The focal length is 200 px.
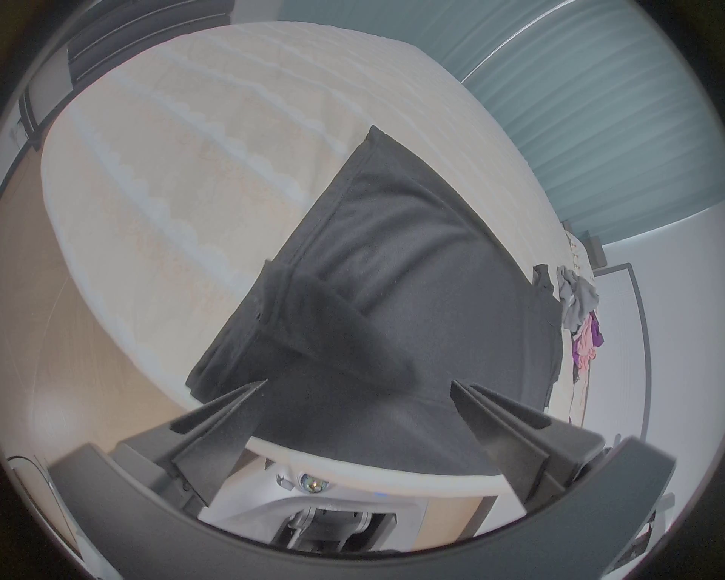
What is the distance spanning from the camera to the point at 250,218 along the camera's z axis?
0.395 ft

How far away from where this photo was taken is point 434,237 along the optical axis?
0.191 m

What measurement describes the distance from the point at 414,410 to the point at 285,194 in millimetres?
197

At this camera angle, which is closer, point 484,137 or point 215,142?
point 215,142

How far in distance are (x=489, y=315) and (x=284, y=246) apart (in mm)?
238

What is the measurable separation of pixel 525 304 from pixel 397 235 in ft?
0.923

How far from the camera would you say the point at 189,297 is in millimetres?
96

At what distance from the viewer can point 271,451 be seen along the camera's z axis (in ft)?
0.327

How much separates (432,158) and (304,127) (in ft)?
0.585

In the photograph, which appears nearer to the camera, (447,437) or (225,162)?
(225,162)

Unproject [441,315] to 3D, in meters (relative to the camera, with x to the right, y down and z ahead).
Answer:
(0.075, 0.024, 0.176)

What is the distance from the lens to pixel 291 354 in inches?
4.34

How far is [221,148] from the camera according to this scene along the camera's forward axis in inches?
4.53

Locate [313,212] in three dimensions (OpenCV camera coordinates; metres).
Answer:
(-0.036, -0.059, 0.141)

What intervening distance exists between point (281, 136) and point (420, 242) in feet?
0.530

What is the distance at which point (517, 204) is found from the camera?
392 mm

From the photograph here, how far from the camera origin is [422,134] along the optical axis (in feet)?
0.802

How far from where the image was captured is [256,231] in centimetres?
12.1

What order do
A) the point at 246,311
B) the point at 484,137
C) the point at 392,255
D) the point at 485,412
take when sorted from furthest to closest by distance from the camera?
the point at 484,137 > the point at 392,255 > the point at 246,311 > the point at 485,412

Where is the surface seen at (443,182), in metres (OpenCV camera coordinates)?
(0.100, -0.131, 0.213)

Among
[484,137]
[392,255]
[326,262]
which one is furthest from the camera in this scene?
[484,137]

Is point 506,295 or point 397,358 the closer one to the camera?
point 397,358

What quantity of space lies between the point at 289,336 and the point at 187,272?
0.076 meters
